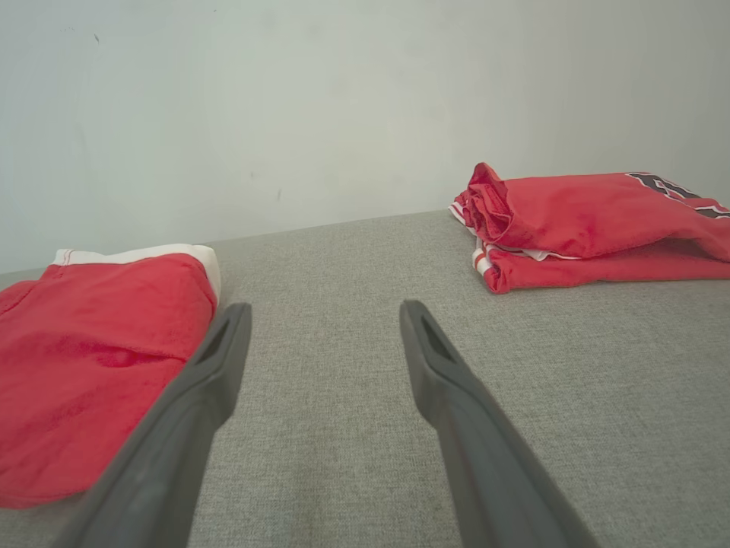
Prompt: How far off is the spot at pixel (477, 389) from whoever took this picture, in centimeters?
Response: 7.9 cm

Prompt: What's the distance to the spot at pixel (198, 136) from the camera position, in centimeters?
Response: 53.9 cm

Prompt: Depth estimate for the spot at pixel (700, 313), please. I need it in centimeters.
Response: 23.8 cm

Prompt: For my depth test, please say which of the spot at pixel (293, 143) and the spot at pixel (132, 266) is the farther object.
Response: the spot at pixel (293, 143)

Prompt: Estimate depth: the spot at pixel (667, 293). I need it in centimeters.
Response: 25.7 cm

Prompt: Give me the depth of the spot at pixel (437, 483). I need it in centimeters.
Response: 15.9 cm

